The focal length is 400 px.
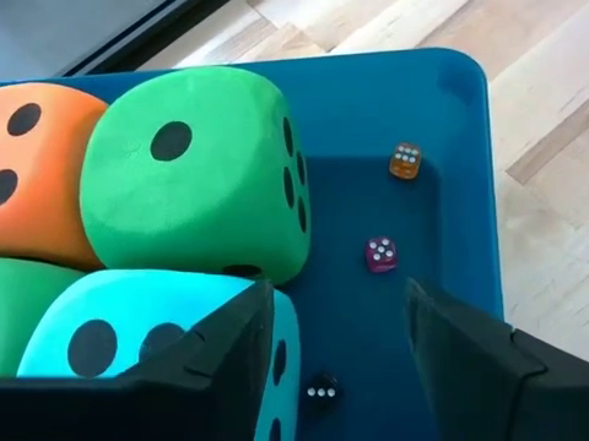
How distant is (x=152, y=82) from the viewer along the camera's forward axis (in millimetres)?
164

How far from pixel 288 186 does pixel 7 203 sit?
0.352ft

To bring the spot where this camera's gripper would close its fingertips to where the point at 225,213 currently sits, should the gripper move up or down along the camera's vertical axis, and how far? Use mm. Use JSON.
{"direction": "up", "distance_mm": 22}

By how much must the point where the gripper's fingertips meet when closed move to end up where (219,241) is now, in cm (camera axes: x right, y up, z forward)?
(-3.9, 1.2, 3.1)

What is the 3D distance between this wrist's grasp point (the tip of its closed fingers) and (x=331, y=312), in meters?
0.089

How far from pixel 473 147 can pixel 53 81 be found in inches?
7.83

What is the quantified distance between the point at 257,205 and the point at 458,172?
3.90 inches

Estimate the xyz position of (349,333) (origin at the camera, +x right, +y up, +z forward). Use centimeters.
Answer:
(2.6, -5.4, 18.8)

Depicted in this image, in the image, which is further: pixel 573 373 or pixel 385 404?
pixel 385 404

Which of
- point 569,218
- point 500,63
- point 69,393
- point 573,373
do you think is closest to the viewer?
point 69,393

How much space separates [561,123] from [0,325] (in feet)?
0.864

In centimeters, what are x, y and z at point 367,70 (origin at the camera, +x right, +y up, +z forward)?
(3.1, 6.4, 16.9)

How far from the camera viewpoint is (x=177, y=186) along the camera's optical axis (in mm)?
140

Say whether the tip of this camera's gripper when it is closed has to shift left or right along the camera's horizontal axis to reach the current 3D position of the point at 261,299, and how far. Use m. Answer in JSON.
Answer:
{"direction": "left", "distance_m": 0.020}

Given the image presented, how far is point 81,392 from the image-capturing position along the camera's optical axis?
35 mm

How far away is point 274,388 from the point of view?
0.139 metres

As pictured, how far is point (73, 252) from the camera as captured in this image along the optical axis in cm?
16.5

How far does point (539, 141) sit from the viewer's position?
20.3cm

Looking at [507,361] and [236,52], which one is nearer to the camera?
[507,361]

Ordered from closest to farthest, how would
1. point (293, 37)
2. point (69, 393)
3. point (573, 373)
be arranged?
point (69, 393)
point (573, 373)
point (293, 37)

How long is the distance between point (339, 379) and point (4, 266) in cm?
14.4

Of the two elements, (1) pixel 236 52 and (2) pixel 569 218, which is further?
(1) pixel 236 52

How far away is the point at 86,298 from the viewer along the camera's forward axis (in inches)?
5.14

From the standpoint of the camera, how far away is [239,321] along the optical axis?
0.078 m

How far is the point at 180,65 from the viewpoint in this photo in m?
0.281

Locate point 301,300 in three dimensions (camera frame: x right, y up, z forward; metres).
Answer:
(0.003, -0.040, 0.199)
